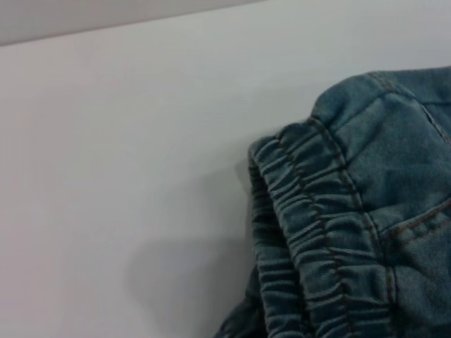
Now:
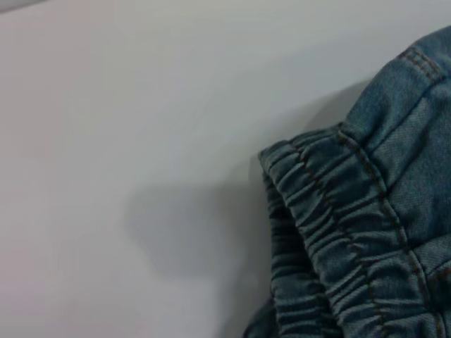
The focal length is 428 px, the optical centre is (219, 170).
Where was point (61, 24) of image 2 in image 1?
[83, 52]
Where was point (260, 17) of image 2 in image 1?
[259, 60]
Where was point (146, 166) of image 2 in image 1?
[143, 177]
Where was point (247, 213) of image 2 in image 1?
[229, 226]
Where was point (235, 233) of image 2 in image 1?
[217, 242]
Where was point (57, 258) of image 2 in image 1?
[53, 250]
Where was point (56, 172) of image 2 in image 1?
[62, 176]
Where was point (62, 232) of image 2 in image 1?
[60, 228]
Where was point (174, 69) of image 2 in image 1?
[178, 97]
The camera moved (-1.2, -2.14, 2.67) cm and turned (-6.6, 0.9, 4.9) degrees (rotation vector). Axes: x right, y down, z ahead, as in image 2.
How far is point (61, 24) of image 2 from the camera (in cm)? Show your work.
Match in image 1: (83, 52)
Lens distortion: small
With the camera's turn undone = (83, 52) rotated by (6.6, -0.9, -4.9) degrees = (58, 9)
Parallax in y = 9 - 24 = -15 px
Pixels from centre = 9 - 170 = -161 px
Depth = (focal length * move down - pixels from centre * move ahead) / parallax = (428 * (-2.14) - (-161) * 2.67) / (-15) = (-915.92 - (-429.87)) / (-15) = -486.05 / (-15) = 32.4 cm
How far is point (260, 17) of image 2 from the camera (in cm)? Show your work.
Match in image 1: (259, 60)
Lens distortion: small
With the camera's turn undone = (259, 60) rotated by (6.6, -0.9, -4.9) degrees = (242, 3)
Parallax in x = 242 - 260 = -18 px
Pixels from centre = 242 - 219 = 23 px
Depth = (focal length * move right - pixels from centre * move ahead) / parallax = (428 * (-1.2) - 23 * 2.67) / (-18) = (-513.6 - 61.41) / (-18) = -575.01 / (-18) = 31.9 cm
